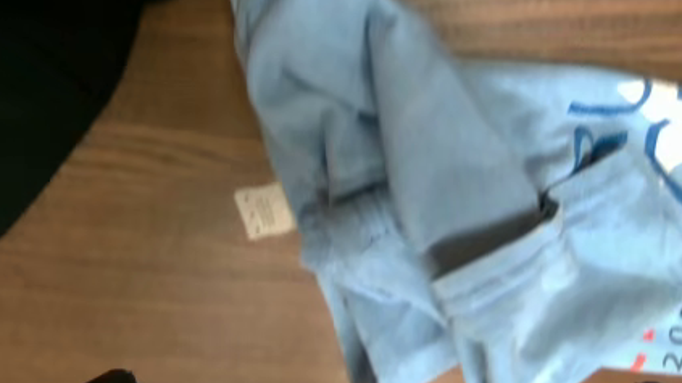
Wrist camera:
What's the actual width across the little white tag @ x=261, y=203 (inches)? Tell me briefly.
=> From the image, the width of the little white tag @ x=261, y=203 is estimated at 0.9 inches.
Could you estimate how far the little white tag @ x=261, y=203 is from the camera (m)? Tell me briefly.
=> From the lens, the little white tag @ x=261, y=203 is about 0.251 meters away.
